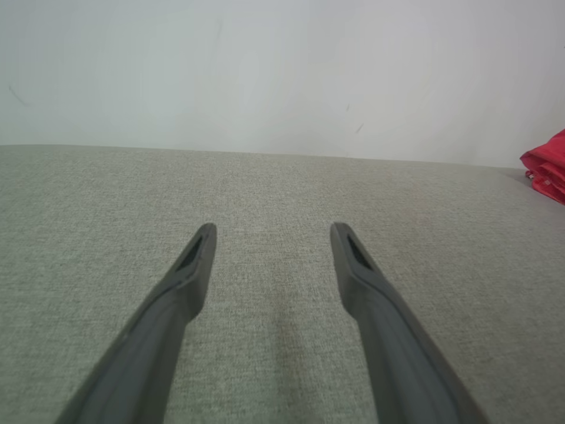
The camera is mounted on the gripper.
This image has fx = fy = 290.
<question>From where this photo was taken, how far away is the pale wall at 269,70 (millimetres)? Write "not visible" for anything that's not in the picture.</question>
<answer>449 mm.</answer>
